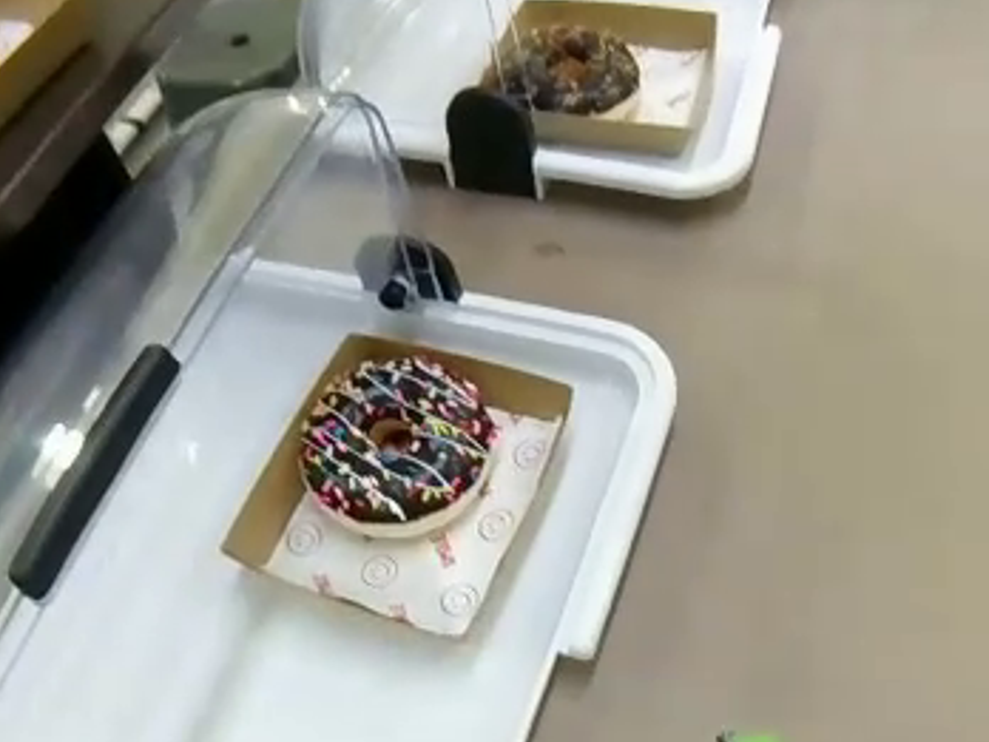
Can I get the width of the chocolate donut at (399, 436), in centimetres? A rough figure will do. Approximately 9 cm
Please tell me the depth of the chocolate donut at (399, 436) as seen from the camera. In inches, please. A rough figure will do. Approximately 20 in
